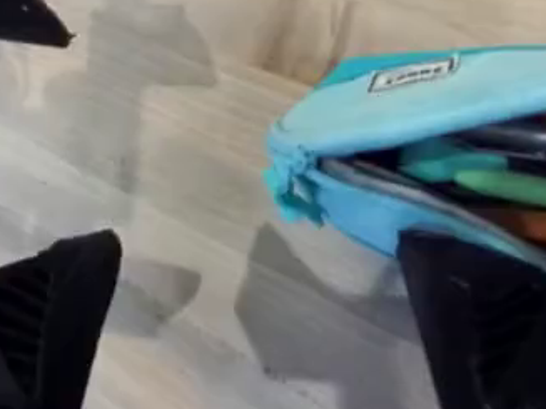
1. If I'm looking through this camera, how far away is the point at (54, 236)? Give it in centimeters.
36.6
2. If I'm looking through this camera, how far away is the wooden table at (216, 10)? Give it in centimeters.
32.4
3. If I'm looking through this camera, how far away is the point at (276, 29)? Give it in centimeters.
31.0
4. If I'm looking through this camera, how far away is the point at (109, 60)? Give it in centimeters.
35.3
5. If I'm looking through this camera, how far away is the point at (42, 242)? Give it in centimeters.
37.0
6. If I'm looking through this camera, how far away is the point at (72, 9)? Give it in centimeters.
36.6
